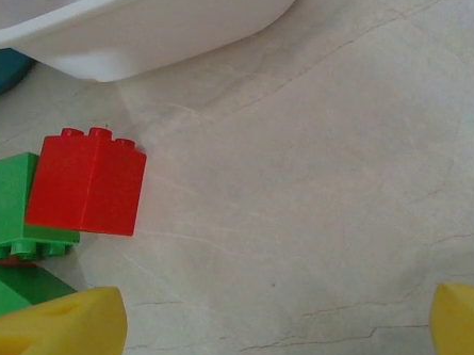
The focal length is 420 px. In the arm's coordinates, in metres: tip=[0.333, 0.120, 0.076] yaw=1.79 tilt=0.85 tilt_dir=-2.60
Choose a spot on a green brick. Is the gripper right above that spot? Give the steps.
Green brick: pixel (1, 289)
Where the gripper would land: (337, 302)
Offset right in the image ≈ -0.130 m
Offset up in the image ≈ 0.006 m
Image right, in the arm's axes = (cos(yaw), sin(yaw)) = (cos(1.79), sin(1.79)) = (-0.217, 0.976)
Image up, in the arm's axes = (-sin(yaw), cos(yaw)) = (-0.976, -0.217)
Move = offset right × image right + offset up × image up = -0.130 × (-0.217, 0.976) + 0.006 × (-0.976, -0.217) = (0.022, -0.128) m
Goal = tip + move = (0.333, 0.120) + (0.022, -0.128) = (0.355, -0.008) m
Distance to move = √(0.022² + (-0.128)²) = 0.130 m
Lined up (within 0.02 m)? 0.130 ≥ 0.02, so no
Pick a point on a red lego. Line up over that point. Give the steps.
Red lego: pixel (88, 175)
Where the gripper would land: (337, 302)
Offset right in the image ≈ -0.091 m
Offset up in the image ≈ 0.049 m
Image right, in the arm's axes = (cos(yaw), sin(yaw)) = (cos(1.79), sin(1.79)) = (-0.217, 0.976)
Image up, in the arm's axes = (-sin(yaw), cos(yaw)) = (-0.976, -0.217)
Move = offset right × image right + offset up × image up = -0.091 × (-0.217, 0.976) + 0.049 × (-0.976, -0.217) = (-0.028, -0.099) m
Goal = tip + move = (0.333, 0.120) + (-0.028, -0.099) = (0.305, 0.021) m
Distance to move = √((-0.028)² + (-0.099)²) = 0.103 m
Already lined up (within 0.02 m)? 0.103 ≥ 0.02, so no
